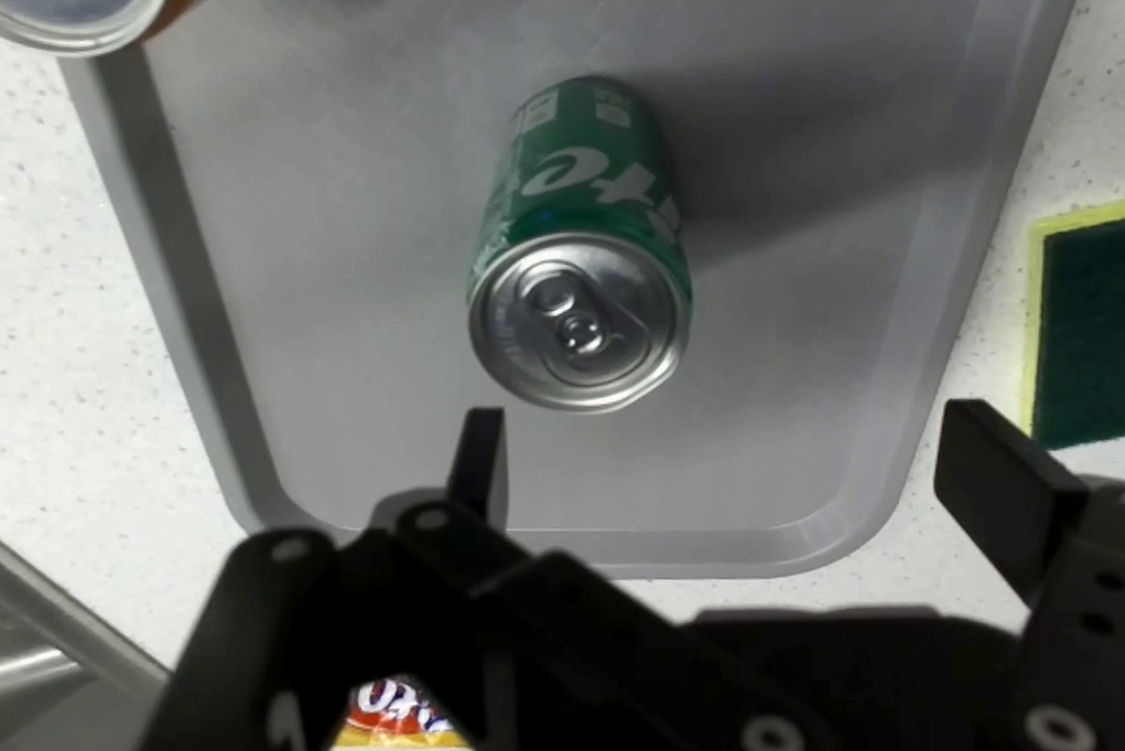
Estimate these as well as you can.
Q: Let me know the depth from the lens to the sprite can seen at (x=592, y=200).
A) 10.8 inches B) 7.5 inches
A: B)
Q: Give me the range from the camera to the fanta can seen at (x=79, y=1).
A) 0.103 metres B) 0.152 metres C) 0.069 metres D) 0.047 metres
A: B)
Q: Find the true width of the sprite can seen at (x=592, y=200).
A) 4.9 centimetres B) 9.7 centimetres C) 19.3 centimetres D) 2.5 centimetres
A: A)
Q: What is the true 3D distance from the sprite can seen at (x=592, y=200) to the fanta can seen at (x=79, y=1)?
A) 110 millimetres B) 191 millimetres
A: A)
